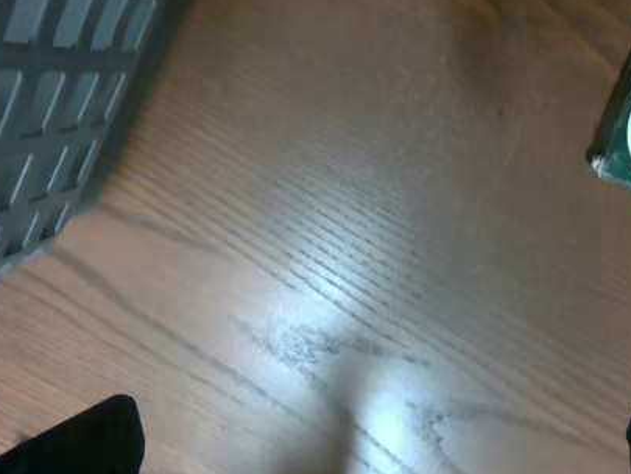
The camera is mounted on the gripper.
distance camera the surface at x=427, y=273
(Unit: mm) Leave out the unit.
282
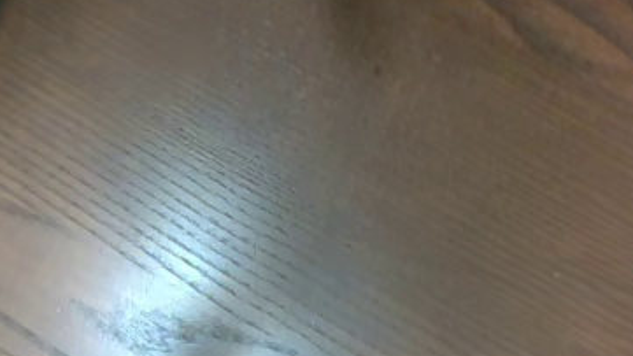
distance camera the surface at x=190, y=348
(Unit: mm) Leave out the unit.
300
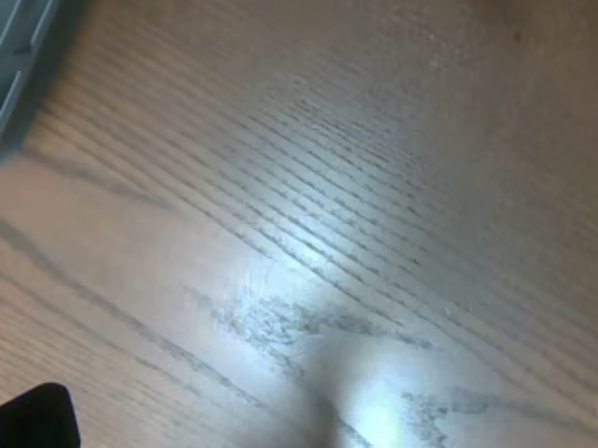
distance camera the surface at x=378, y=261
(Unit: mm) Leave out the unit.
294
